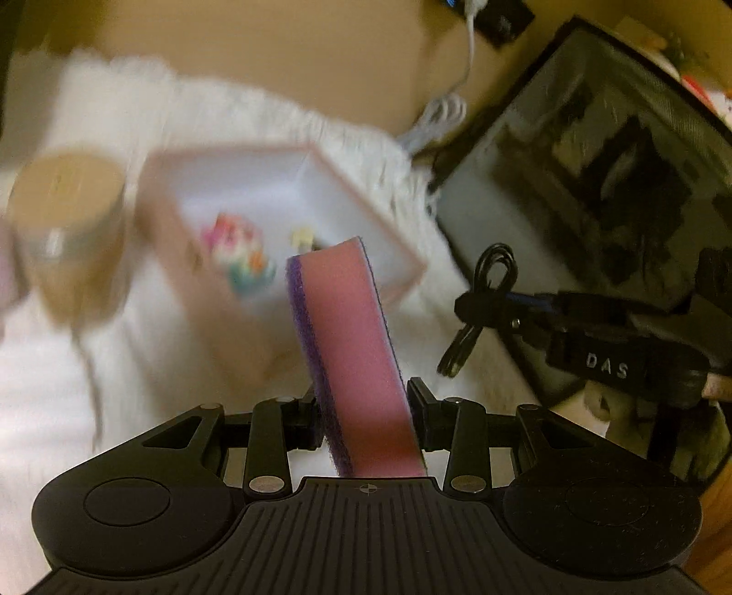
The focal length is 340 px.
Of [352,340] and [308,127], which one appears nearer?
[352,340]

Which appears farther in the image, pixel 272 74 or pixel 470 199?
pixel 470 199

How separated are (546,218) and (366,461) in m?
0.40

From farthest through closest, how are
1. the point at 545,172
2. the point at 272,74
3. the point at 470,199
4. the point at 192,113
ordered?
the point at 470,199 → the point at 545,172 → the point at 272,74 → the point at 192,113

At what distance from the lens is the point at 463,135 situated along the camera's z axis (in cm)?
45.5

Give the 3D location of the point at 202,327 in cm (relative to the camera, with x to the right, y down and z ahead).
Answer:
(-10.5, 1.6, 20.5)

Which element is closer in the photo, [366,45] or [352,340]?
[352,340]

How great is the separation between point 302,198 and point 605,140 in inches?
15.23

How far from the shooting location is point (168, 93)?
0.25 meters

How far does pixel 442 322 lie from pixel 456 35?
0.39 meters

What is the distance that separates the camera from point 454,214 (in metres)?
0.45

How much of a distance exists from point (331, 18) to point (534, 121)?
0.29 m

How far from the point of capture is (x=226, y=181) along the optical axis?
314 millimetres

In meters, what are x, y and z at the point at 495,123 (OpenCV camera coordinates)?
(0.184, -0.251, 0.407)

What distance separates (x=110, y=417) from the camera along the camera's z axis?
15.8 centimetres

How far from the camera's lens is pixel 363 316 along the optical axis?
0.10m

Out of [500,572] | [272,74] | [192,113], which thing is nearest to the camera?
[500,572]

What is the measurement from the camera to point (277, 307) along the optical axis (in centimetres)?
27.7

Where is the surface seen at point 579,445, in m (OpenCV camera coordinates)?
(0.053, 0.035, 0.067)

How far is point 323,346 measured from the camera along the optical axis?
101 millimetres

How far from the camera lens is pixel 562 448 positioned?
0.07 metres

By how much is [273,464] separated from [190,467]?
0.062 ft

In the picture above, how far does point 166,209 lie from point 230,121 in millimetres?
194
